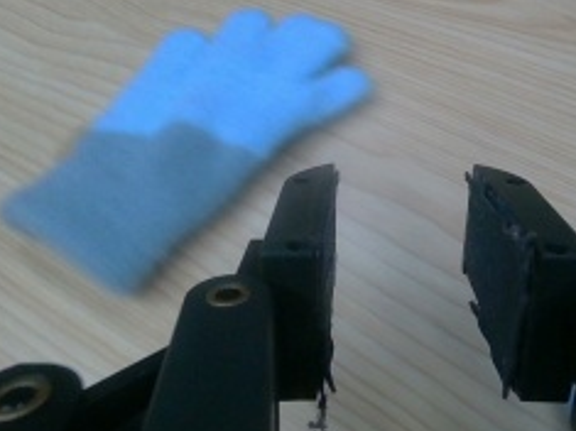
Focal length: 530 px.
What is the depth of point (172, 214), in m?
0.171
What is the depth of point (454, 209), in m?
0.179
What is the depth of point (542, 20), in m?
0.222
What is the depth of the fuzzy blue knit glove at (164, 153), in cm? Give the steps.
Physical span ≈ 12.7 cm
Edge pixels: (53, 247), (321, 21)
Apparent span = √((321 - 53)² + (247 - 21)²) = 351 px
Depth = focal length × physical span / apparent span = 530 × 12.7 / 351 = 19.2 cm
